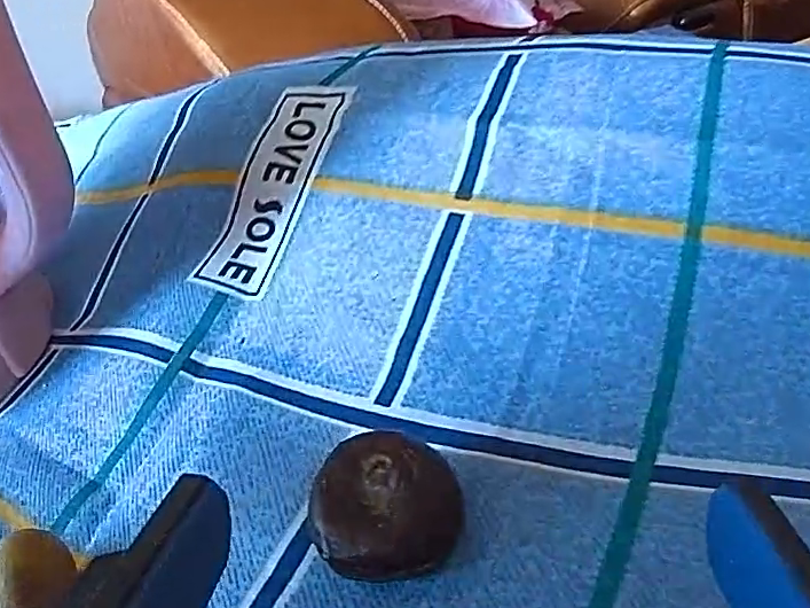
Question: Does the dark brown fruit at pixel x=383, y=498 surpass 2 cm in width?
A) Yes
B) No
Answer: A

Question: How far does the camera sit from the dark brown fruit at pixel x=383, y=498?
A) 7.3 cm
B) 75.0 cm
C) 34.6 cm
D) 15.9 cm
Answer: D

